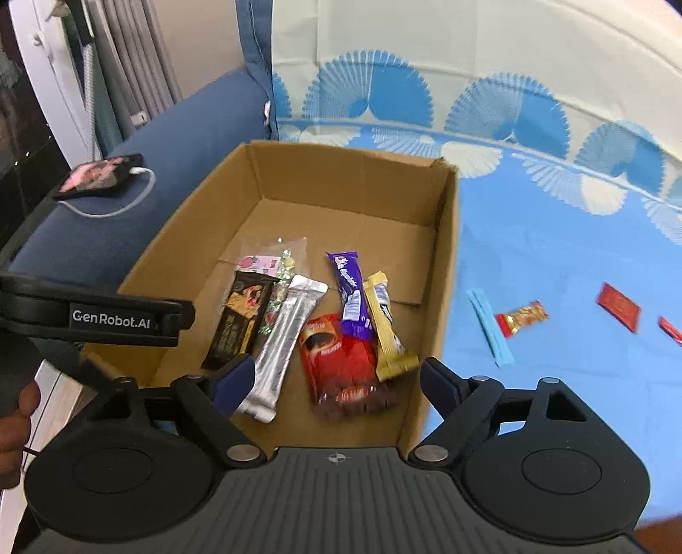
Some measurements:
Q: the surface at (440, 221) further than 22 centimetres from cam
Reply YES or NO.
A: YES.
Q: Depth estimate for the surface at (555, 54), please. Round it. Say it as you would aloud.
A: Thirty-nine centimetres.
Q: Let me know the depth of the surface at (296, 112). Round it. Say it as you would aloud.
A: Sixty-two centimetres.
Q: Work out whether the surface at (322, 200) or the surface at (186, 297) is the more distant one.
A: The surface at (322, 200).
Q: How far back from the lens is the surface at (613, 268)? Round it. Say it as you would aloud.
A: Thirty-eight centimetres.
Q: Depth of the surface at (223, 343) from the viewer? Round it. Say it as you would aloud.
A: Thirty-one centimetres.
